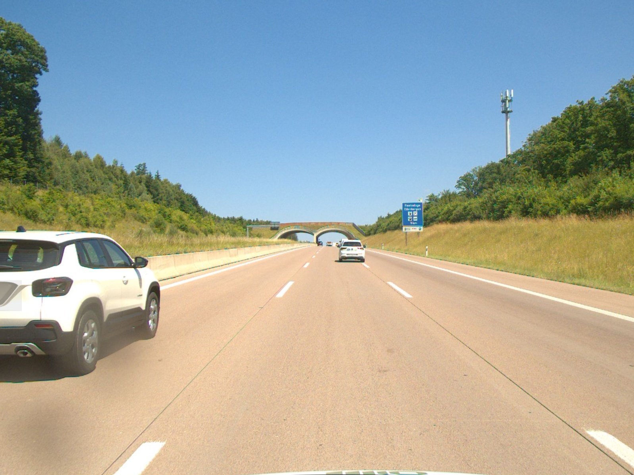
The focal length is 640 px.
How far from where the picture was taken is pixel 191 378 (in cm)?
700

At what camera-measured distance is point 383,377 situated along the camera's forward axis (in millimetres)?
7086

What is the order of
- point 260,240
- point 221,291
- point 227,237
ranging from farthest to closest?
1. point 260,240
2. point 227,237
3. point 221,291

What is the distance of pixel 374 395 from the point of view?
20.4 feet

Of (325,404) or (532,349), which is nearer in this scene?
(325,404)

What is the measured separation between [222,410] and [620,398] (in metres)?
3.80

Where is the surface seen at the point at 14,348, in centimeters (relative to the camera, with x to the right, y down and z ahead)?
(-252, 88, 546)

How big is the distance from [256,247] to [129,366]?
4665 centimetres

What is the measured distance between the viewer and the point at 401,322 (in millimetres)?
11671

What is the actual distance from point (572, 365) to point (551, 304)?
7946 mm

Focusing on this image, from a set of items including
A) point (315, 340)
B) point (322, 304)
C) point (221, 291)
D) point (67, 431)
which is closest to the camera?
point (67, 431)

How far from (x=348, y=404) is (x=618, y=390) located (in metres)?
2.84

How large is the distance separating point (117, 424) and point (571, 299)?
45.1 feet

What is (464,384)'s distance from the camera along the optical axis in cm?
671

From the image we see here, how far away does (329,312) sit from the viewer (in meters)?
13.3

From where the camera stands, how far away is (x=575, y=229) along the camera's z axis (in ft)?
133

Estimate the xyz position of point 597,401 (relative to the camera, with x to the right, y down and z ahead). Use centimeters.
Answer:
(269, 150, 605)

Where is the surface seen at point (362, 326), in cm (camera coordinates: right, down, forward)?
(80, 148, 1111)

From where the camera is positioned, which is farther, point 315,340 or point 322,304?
point 322,304

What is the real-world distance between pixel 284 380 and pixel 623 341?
5.80 m

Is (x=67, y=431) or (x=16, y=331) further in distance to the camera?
(x=16, y=331)

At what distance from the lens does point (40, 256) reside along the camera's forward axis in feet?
20.3

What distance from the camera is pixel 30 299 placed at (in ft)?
19.3
